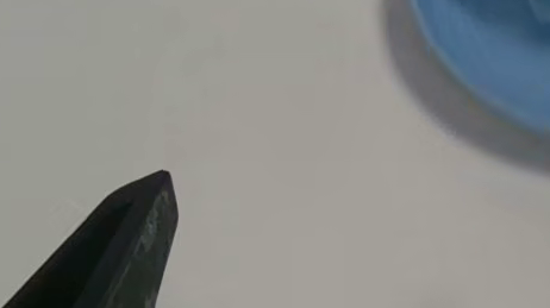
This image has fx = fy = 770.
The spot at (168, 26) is 0.0 cm above the table.
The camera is 25.6 cm above the table.
